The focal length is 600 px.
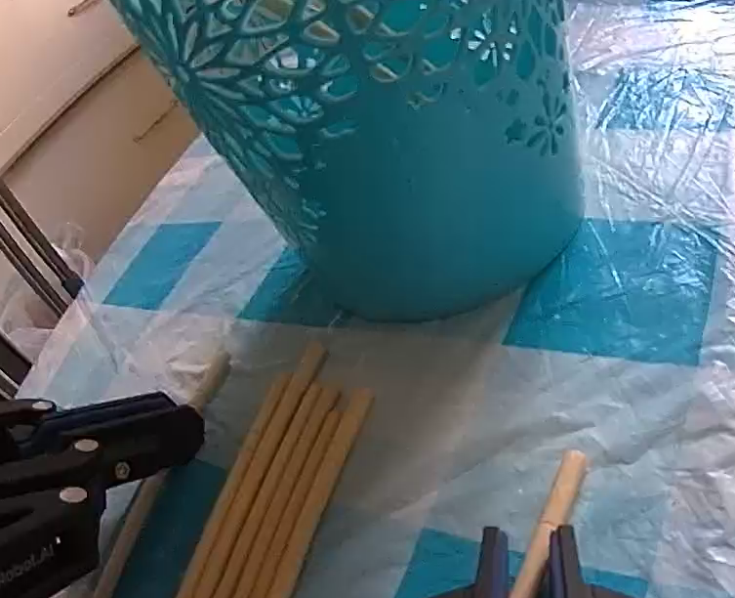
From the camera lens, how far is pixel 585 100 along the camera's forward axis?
9.43 inches

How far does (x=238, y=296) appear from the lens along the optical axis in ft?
0.79

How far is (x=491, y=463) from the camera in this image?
14.0 cm

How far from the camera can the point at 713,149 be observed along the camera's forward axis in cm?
18.7

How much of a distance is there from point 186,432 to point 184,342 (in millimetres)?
63

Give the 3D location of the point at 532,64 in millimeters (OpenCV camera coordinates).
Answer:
(37, -60, 139)

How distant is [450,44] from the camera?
12.4 cm

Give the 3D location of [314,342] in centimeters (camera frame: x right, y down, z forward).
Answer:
(-1.7, 1.4, 19.5)

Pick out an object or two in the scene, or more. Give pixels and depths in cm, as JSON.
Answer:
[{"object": "basket", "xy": [376, 69], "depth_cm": 12.4}]

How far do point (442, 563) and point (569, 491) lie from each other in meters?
0.03

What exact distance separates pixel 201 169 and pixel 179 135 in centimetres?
109.4

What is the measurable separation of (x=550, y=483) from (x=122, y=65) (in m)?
1.31

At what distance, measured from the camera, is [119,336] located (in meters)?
0.27

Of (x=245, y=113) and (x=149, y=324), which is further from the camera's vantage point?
(x=149, y=324)

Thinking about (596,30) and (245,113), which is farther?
(596,30)

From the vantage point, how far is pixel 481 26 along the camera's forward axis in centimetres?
12.4

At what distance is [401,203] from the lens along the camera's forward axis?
151 millimetres

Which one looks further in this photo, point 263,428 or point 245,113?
point 263,428
